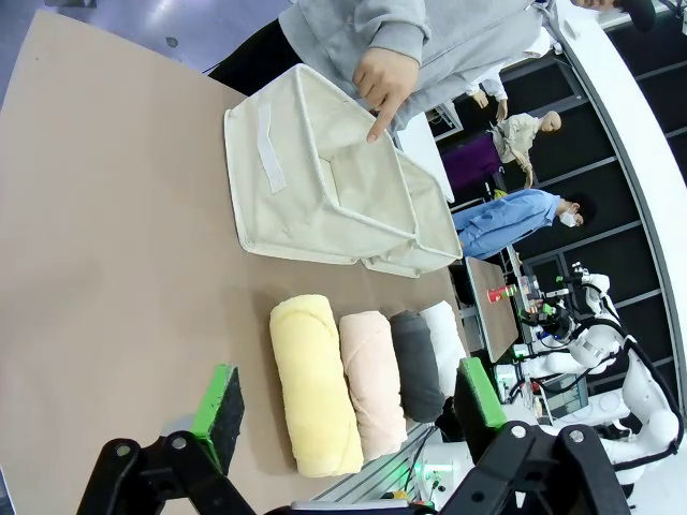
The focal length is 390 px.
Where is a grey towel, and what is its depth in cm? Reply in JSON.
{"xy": [421, 394], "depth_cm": 66.6}
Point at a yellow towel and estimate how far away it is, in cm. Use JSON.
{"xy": [320, 415], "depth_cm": 40.6}
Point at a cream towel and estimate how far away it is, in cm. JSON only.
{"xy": [370, 367], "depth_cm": 54.3}
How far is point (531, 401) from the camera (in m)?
2.424
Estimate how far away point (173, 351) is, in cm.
34.4
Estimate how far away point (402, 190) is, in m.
0.668
